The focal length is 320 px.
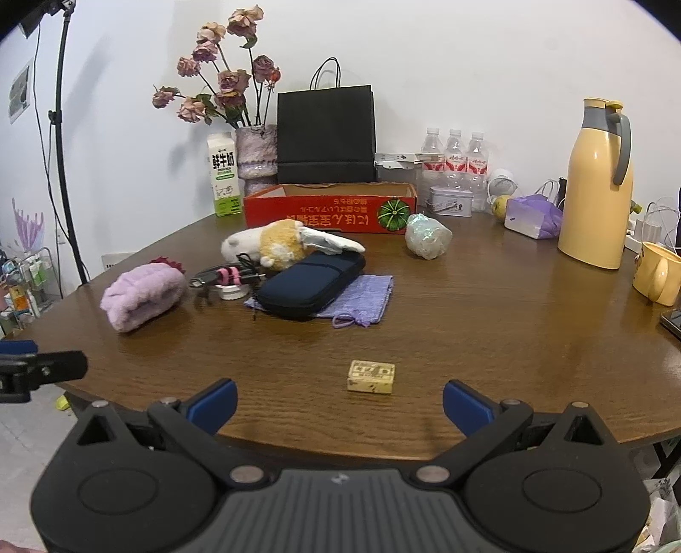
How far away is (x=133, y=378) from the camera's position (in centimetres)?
22.1

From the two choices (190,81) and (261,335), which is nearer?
(261,335)

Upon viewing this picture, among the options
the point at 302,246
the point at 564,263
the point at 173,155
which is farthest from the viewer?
the point at 173,155

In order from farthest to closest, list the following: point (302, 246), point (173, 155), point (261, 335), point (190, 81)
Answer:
point (173, 155)
point (190, 81)
point (302, 246)
point (261, 335)

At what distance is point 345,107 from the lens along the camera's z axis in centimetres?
65.4

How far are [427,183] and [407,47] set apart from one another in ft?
1.330

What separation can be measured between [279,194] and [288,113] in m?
0.222

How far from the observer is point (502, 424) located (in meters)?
0.072

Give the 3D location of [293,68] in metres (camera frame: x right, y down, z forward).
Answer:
(-0.136, -0.684, 0.708)

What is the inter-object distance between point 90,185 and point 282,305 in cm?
136.8

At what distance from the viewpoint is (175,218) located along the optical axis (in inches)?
39.29

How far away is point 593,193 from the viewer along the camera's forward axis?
0.385 meters

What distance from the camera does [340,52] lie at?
0.668m

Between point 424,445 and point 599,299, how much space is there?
35.0cm

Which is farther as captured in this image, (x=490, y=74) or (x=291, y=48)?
(x=291, y=48)

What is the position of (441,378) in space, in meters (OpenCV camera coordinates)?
(0.073, 0.052, 0.220)

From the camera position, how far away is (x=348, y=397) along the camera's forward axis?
0.208m

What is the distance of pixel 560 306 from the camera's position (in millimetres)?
307

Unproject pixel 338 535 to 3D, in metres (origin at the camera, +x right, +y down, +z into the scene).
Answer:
(0.000, 0.036, 0.041)

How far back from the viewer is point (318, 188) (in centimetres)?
74.3

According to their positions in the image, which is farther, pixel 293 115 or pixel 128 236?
pixel 128 236

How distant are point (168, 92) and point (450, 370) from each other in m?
0.933

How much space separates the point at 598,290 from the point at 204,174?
107.7 centimetres
